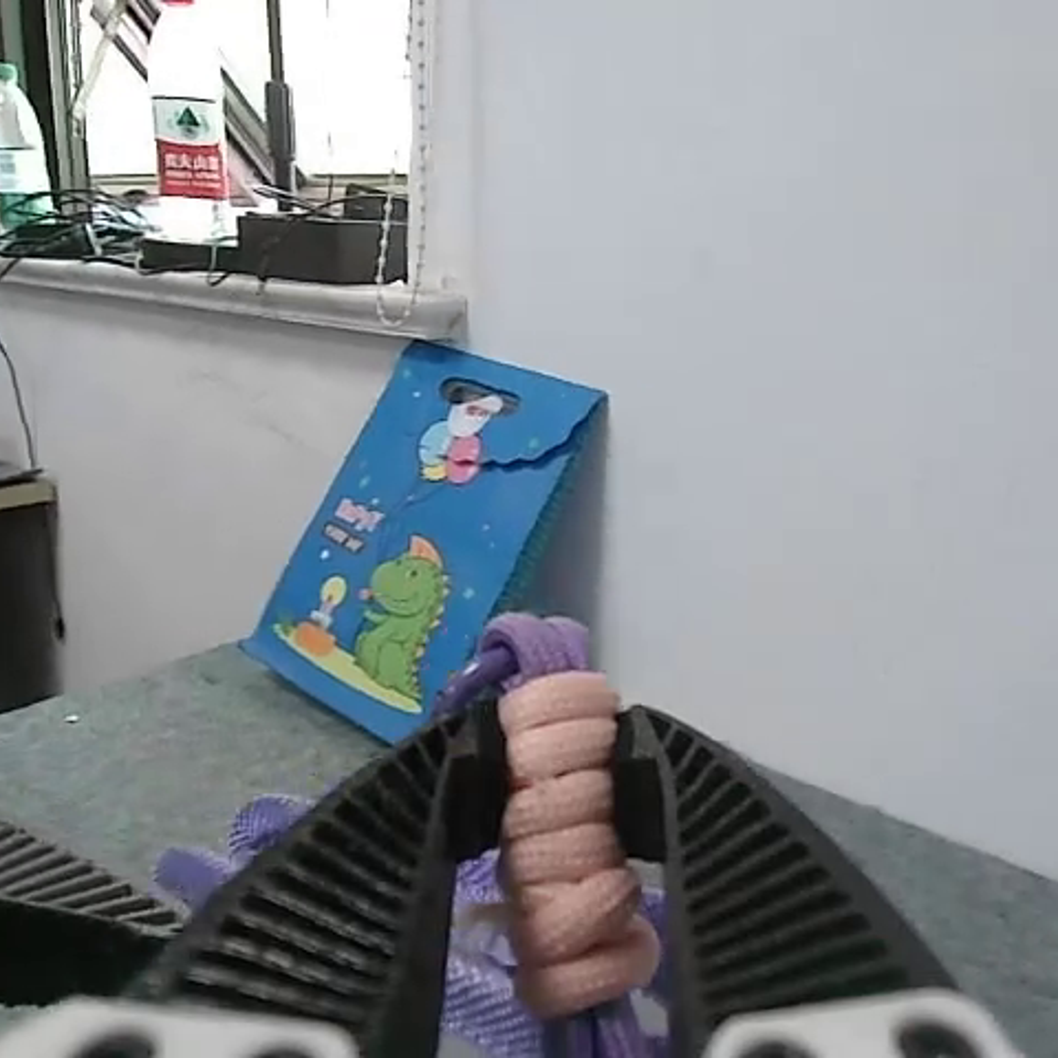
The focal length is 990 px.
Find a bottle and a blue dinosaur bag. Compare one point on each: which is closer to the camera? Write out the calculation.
Bottle: pixel (181, 67), depth ≈ 95.2 cm
Blue dinosaur bag: pixel (422, 541), depth ≈ 68.0 cm
Compare the depths: 68.0 < 95.2
Closer: blue dinosaur bag
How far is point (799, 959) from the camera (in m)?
0.08
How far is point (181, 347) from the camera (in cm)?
98.8
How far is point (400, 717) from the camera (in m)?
0.63
